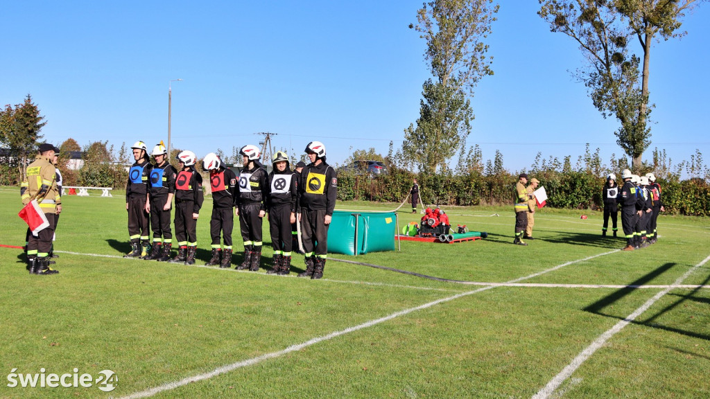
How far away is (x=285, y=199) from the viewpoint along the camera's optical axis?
10039 millimetres

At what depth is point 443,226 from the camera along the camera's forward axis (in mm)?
16656

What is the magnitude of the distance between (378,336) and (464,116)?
40425 millimetres

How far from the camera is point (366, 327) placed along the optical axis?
650 cm

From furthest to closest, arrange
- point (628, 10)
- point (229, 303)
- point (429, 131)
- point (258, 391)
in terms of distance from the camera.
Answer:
point (429, 131) → point (628, 10) → point (229, 303) → point (258, 391)

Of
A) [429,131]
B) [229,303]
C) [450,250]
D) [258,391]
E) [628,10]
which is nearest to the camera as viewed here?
[258,391]

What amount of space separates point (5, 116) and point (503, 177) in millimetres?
49969

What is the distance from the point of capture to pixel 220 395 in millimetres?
4348

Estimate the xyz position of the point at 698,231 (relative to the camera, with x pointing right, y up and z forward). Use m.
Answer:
(16.19, -1.49, 25.58)

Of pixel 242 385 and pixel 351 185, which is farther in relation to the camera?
pixel 351 185

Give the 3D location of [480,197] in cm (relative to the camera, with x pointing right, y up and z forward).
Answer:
(954, 13, 4141)

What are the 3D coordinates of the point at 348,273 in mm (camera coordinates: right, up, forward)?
(-127, -1428, 10500)

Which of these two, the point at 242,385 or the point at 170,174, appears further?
the point at 170,174

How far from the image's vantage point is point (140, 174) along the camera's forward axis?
11.4 m

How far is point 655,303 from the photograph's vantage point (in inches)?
327

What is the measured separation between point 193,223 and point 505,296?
6265 mm

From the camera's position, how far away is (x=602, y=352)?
5711 millimetres

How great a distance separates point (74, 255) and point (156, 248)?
70.8 inches

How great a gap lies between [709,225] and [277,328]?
31871mm

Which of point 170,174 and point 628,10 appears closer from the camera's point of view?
point 170,174

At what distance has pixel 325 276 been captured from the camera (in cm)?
1006

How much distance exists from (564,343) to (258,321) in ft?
11.7

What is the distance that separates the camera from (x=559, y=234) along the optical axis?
2116 cm
